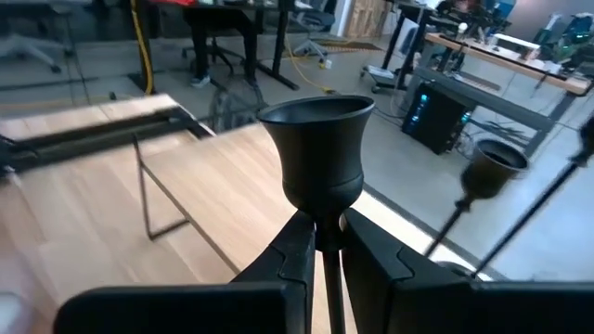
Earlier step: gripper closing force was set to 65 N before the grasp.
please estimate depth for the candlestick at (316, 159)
0.09 m
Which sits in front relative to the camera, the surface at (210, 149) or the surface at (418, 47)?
The surface at (210, 149)
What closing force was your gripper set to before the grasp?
The gripper's closing force was set to 65 N.
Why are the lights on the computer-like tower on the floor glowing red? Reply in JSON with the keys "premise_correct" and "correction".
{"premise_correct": false, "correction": "The lights on the tower are blue, not red."}
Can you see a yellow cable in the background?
Yes, there is one.
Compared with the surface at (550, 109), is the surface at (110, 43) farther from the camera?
Yes
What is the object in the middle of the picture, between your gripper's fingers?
A black cup-topped stem, like a candlestick
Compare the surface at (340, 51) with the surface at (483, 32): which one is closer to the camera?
The surface at (483, 32)
